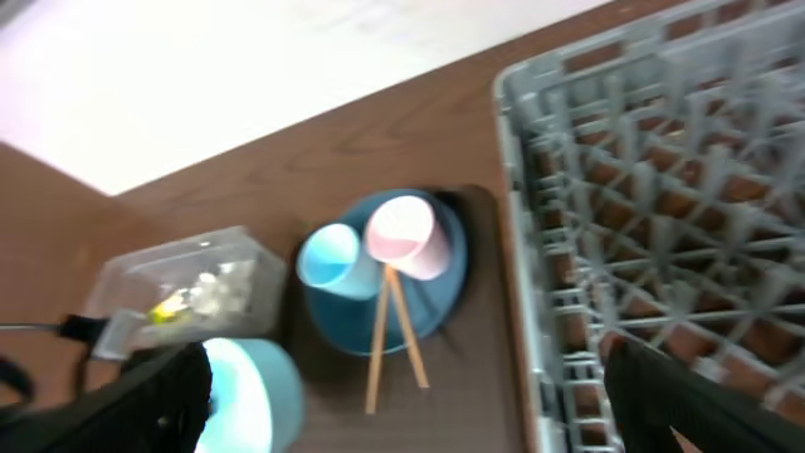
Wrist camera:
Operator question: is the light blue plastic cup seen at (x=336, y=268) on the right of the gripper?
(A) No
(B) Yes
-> (A)
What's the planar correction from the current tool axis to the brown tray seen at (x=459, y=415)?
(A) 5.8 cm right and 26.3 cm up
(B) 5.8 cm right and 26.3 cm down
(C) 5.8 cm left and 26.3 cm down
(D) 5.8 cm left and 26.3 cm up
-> (B)
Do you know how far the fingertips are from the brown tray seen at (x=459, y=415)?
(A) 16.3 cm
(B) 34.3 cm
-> (B)
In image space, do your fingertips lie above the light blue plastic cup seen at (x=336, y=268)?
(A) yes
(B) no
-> (B)
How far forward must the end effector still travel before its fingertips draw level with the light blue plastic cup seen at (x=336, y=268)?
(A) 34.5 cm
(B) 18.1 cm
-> (A)
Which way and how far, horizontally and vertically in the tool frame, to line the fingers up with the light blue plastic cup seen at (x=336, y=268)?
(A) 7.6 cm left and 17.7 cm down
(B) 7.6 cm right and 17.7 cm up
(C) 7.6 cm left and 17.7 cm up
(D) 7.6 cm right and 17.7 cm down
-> (A)
